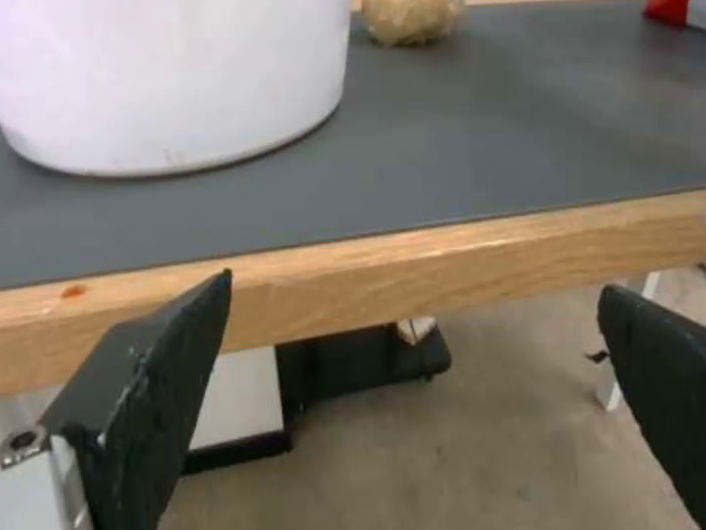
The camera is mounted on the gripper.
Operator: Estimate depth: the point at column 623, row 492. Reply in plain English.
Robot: Somewhere near 99.0 cm.
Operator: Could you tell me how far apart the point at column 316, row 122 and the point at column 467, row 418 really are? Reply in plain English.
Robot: Approximately 99.4 cm.
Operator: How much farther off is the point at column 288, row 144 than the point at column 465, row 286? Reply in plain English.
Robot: By about 7.1 cm.
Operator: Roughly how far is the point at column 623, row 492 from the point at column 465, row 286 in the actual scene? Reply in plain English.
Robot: That's roughly 103.5 cm.
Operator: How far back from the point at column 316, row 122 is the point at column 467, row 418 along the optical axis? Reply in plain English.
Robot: Roughly 88.3 cm.
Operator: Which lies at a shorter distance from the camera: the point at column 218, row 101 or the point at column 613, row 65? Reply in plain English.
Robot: The point at column 218, row 101 is in front.
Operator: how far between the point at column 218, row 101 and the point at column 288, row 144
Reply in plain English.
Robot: About 4.4 cm, straight-line.
